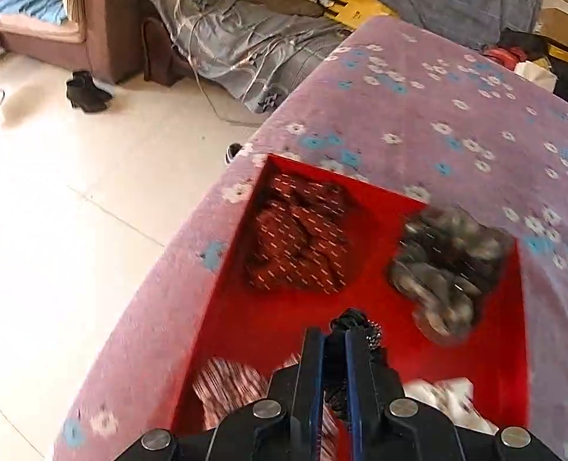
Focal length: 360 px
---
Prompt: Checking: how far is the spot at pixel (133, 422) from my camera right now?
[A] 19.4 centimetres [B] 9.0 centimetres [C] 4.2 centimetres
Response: A

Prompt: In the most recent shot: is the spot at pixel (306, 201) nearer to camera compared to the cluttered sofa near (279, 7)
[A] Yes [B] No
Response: A

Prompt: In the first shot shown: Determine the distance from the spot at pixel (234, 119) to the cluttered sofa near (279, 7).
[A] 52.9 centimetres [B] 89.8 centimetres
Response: A

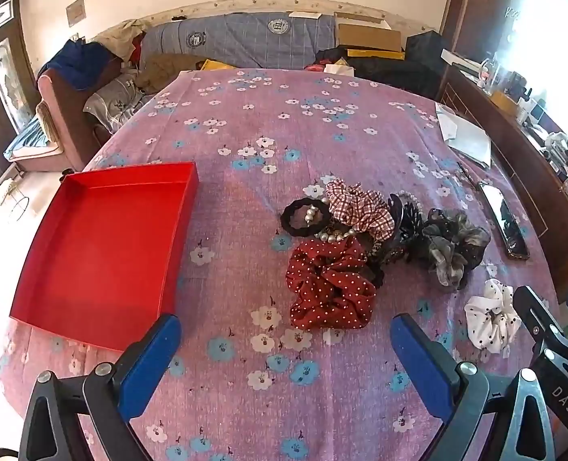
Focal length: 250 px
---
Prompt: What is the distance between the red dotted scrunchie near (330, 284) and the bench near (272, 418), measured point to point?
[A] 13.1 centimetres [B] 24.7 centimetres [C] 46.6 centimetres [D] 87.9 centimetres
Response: A

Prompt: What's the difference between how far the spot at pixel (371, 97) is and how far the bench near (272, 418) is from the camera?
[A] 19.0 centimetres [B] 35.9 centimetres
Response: B

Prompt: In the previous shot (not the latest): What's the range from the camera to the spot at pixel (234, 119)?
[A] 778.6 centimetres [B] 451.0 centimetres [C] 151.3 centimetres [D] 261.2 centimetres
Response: C

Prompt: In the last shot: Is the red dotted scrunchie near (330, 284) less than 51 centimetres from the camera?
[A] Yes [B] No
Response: A

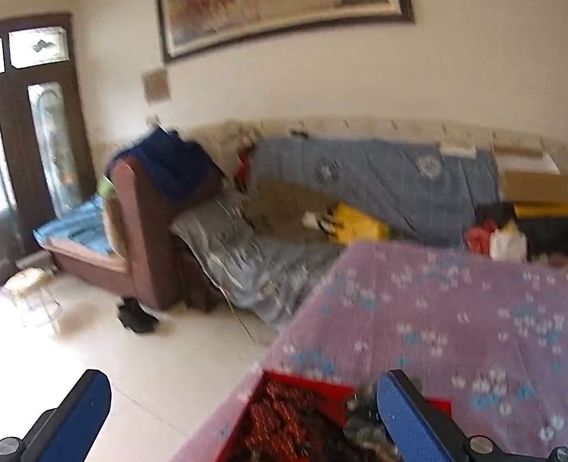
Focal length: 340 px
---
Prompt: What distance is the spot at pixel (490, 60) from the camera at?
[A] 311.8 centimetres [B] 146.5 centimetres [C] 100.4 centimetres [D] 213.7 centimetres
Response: B

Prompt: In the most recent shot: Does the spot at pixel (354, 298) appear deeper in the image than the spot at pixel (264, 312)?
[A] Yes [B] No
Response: B

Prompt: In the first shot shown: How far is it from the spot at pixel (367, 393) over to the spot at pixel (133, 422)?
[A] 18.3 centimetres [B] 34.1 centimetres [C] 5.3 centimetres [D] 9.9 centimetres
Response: A

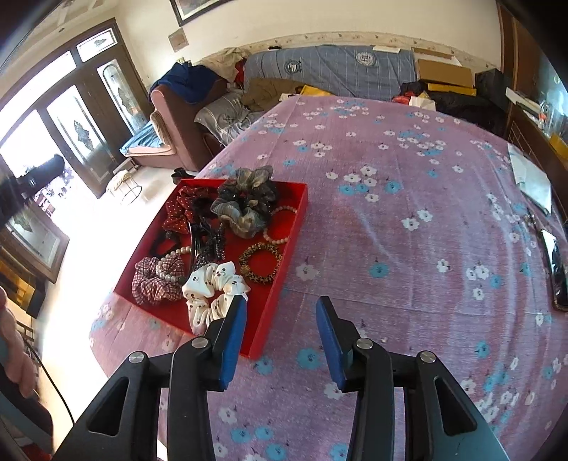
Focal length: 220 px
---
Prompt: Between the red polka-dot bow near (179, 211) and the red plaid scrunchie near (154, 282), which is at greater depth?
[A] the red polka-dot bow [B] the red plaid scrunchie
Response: A

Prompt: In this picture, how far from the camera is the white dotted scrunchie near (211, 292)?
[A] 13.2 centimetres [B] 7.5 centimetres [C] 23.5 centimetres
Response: C

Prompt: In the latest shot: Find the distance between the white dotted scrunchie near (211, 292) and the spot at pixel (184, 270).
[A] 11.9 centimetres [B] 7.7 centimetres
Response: B

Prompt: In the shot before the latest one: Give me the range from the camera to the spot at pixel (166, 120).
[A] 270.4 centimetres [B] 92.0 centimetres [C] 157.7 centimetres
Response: A

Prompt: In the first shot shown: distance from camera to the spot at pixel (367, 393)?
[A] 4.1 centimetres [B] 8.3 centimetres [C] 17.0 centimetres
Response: B

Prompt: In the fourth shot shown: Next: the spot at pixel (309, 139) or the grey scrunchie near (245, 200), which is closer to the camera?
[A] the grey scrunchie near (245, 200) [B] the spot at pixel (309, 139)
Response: A

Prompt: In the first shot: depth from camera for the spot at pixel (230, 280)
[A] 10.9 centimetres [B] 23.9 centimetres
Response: B

